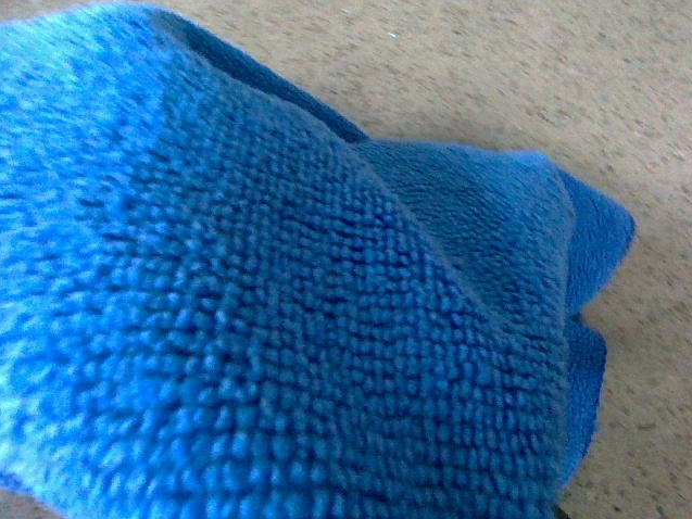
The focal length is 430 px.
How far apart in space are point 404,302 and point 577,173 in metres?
0.14

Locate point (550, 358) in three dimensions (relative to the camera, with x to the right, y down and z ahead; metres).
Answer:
(0.034, 0.017, 0.071)

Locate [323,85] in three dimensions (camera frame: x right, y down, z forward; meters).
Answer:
(-0.011, -0.083, 0.207)

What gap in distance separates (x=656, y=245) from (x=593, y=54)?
0.09 metres

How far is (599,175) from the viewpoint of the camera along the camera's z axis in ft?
0.57

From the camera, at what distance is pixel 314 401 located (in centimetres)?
5.9

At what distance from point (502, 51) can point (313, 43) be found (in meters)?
0.09

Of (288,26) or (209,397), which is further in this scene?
(288,26)

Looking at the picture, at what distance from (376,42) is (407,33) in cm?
1.6

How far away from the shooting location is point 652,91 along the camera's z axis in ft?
0.60

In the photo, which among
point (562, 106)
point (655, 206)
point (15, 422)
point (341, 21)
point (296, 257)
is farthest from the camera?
point (341, 21)

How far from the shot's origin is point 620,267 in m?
0.16

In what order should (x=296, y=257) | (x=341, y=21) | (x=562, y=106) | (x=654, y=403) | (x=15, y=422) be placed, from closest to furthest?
(x=15, y=422) → (x=296, y=257) → (x=654, y=403) → (x=562, y=106) → (x=341, y=21)

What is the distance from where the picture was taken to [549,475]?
0.202 feet

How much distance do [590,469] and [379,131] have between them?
15.1 centimetres

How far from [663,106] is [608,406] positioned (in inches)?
4.99

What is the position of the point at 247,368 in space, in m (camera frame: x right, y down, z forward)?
(-0.013, 0.014, 0.056)

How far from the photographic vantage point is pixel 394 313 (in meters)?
0.07

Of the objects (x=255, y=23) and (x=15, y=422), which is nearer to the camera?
(x=15, y=422)

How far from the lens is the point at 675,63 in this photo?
0.19 m

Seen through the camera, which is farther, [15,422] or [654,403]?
[654,403]

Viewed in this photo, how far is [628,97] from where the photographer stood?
0.600ft

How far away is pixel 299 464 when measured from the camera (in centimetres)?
5.3
